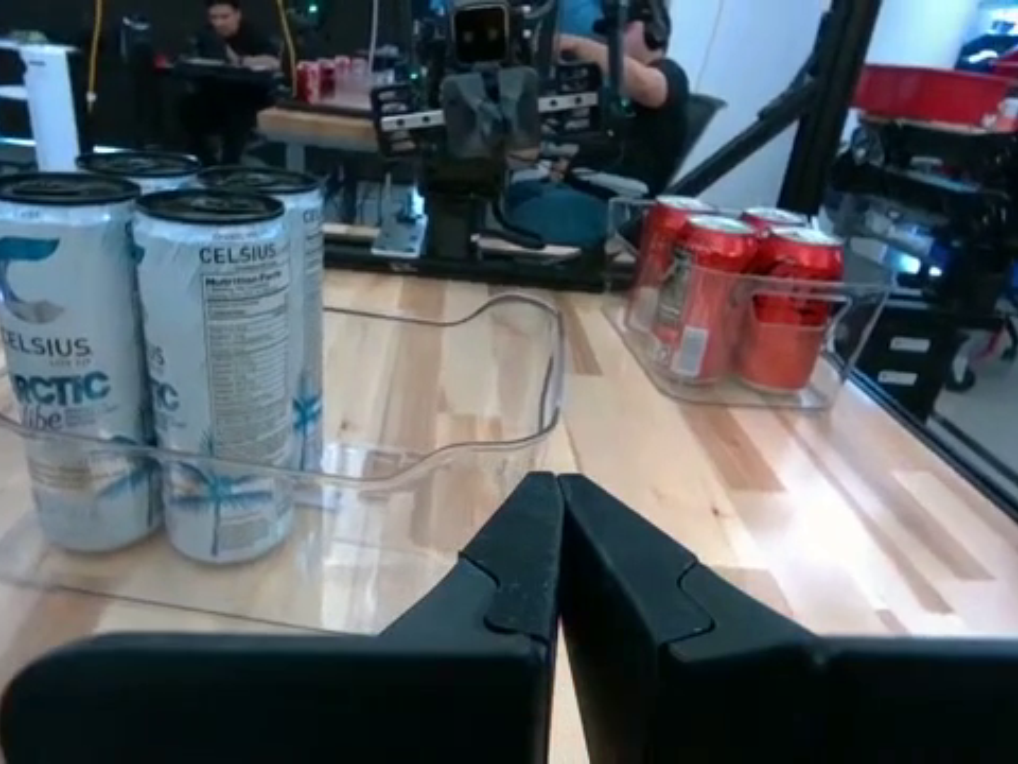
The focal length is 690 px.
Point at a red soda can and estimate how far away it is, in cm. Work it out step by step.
Pixel: (696, 321)
Endpoints: (661, 290), (744, 308)
Apparent size = sqrt((744 - 661)^2 + (308 - 290)^2) = 85 px
Physical size: about 6.7 cm
Distance from the camera = focal length * physical size / apparent size = 690 * 6.7 / 85 = 54.4 cm
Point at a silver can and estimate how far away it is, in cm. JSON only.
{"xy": [291, 187], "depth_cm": 29.9}
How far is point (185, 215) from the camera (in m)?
0.25
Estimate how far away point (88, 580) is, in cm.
26.5
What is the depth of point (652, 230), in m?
0.59
